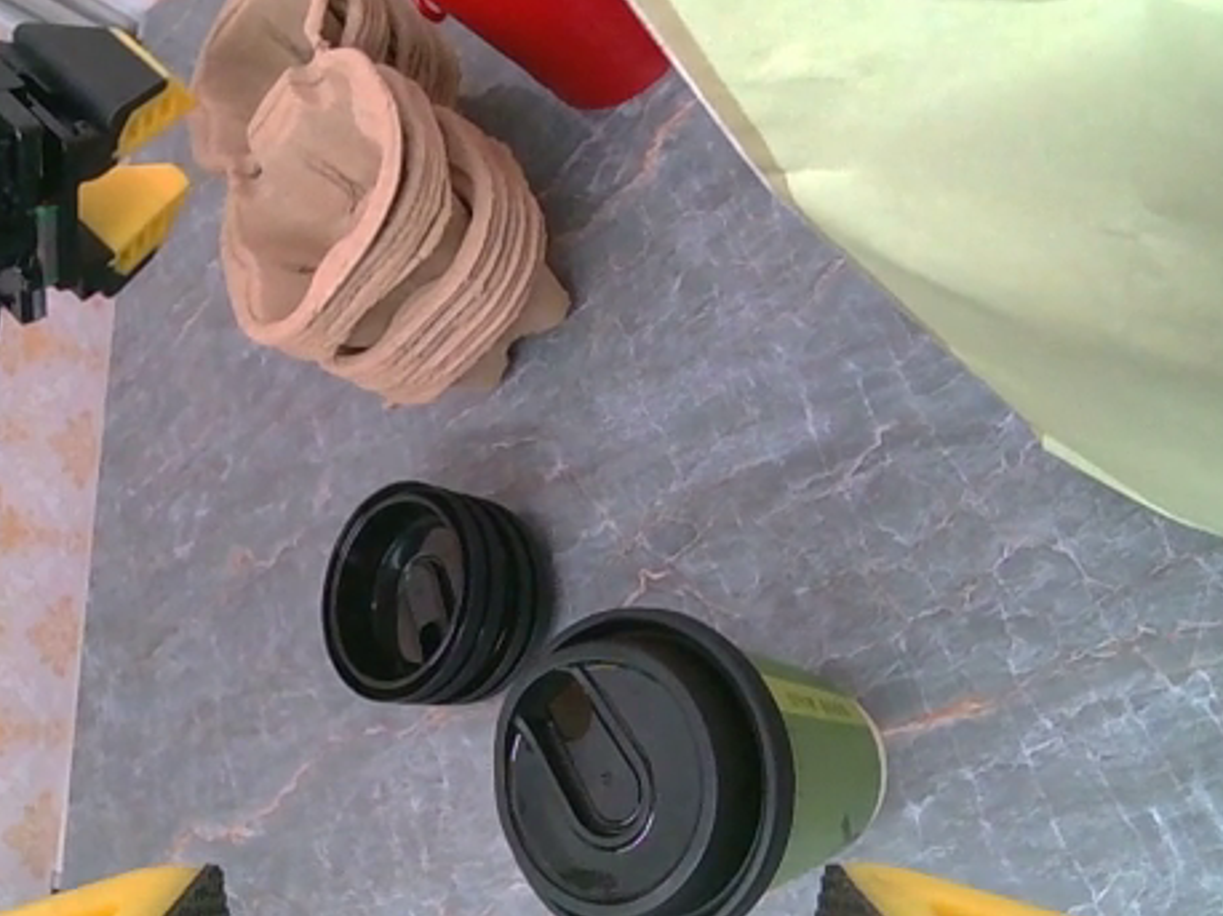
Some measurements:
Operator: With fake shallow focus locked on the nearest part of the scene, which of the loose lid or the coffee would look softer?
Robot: The loose lid
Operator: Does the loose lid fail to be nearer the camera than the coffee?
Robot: Yes
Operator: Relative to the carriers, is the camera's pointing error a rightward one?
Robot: Yes
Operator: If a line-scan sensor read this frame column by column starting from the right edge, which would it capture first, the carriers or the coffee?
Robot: The coffee
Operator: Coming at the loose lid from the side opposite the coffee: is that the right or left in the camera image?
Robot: Left
